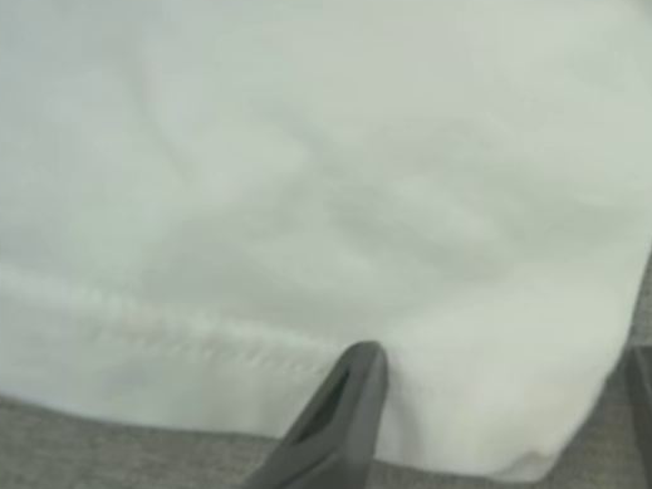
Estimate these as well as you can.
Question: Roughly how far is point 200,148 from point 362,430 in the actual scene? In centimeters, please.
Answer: 4.8 cm

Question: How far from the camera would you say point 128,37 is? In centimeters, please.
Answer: 10.5 cm

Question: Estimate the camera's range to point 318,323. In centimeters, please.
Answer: 10.1 cm

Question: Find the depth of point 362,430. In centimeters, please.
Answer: 8.7 cm

